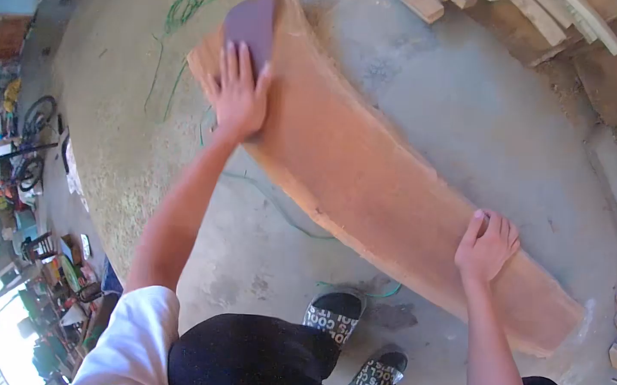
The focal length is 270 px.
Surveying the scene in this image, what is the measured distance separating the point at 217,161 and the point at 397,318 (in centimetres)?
50.4

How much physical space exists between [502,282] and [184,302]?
2.736ft

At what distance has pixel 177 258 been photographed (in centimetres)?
31.8

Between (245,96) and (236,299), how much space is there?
492 millimetres

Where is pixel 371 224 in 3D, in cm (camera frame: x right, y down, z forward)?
(10.3, 5.2, 41.9)

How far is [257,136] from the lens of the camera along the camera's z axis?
0.450 meters

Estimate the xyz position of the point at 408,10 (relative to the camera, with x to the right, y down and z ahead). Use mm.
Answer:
(180, -352, 389)

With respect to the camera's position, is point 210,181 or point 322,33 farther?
point 322,33

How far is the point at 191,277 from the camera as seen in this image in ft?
2.186

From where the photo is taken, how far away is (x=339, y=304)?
1.700 ft

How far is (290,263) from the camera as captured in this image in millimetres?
558

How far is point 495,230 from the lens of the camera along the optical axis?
344 mm

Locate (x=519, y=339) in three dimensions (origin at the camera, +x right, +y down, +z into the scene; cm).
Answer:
(45.3, 32.0, 36.9)

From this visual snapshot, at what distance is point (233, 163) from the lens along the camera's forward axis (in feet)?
1.833

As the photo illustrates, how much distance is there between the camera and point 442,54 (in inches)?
15.35

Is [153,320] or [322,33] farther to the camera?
[322,33]

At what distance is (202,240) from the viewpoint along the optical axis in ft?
2.058

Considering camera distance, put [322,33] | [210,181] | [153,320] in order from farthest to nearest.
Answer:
[322,33]
[210,181]
[153,320]

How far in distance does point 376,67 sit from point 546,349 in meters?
0.769

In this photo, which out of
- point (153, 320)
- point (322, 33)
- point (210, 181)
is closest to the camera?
point (153, 320)

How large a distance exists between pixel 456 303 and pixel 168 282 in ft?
1.597

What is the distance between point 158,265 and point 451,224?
1.442ft
